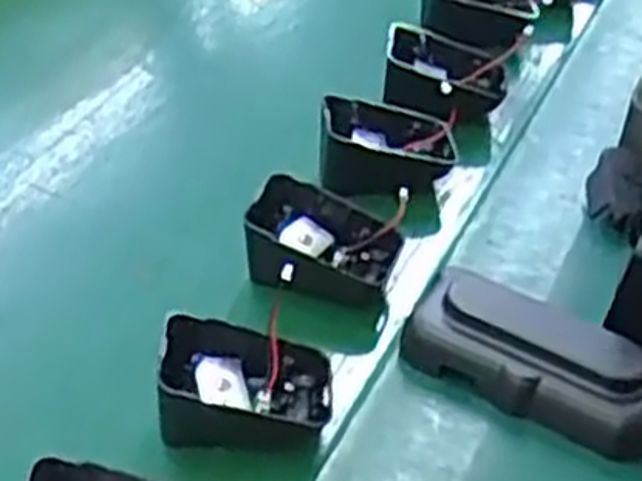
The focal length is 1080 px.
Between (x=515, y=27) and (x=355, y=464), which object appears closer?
(x=355, y=464)

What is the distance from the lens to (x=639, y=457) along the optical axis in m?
0.42

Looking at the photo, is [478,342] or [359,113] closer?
[478,342]

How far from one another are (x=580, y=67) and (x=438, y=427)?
30.6 centimetres

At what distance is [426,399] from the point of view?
0.44 m

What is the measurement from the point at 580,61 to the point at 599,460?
0.31 meters

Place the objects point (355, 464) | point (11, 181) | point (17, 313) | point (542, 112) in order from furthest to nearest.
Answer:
1. point (542, 112)
2. point (11, 181)
3. point (17, 313)
4. point (355, 464)

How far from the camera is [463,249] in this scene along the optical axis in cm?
50.8

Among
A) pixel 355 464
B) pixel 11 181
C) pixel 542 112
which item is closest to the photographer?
pixel 355 464

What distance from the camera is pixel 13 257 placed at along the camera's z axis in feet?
1.66

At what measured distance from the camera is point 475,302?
44.3 cm

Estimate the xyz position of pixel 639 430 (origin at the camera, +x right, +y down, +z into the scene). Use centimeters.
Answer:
(12.1, 7.2, 41.9)

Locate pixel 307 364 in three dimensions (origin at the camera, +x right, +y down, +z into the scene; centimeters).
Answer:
(-0.6, 5.0, 43.7)

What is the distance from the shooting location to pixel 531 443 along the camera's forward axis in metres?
0.43

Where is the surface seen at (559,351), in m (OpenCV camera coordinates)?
(0.092, 0.043, 0.426)

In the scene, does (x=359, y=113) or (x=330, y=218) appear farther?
(x=359, y=113)

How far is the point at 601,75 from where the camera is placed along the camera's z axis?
0.64 m

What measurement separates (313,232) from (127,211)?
106 mm

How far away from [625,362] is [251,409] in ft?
0.48

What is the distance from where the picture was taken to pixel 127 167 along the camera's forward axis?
1.868 ft

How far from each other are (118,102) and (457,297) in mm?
273

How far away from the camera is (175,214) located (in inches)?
22.24

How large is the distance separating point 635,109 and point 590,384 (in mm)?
167
